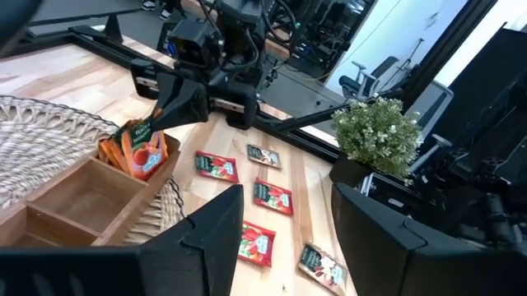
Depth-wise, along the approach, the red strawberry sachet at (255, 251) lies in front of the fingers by 19.2 centimeters.
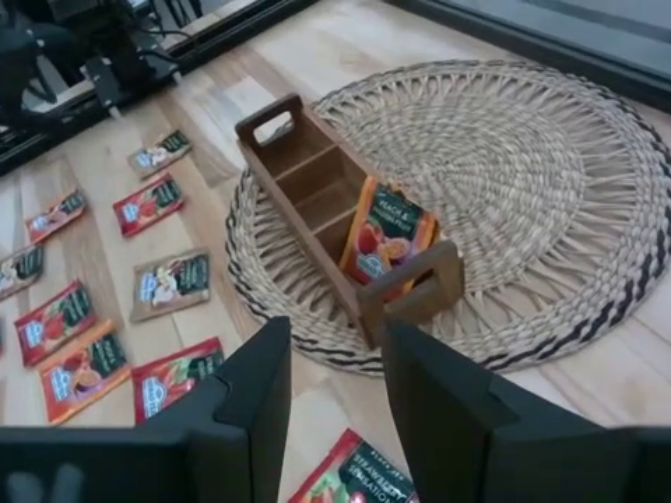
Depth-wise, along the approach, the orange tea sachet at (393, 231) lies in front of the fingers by 20.1 centimeters.
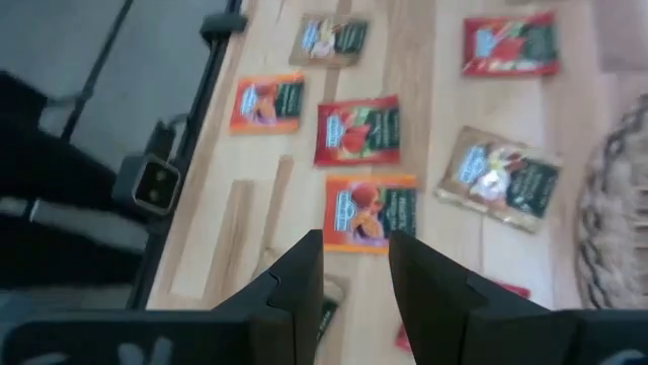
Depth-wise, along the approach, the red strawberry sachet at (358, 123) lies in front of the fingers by 20.6 centimeters.
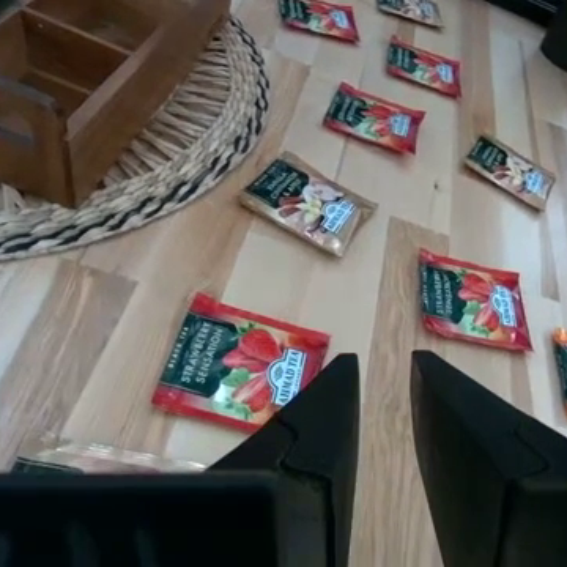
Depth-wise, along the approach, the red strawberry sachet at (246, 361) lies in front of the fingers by 13.5 centimeters.
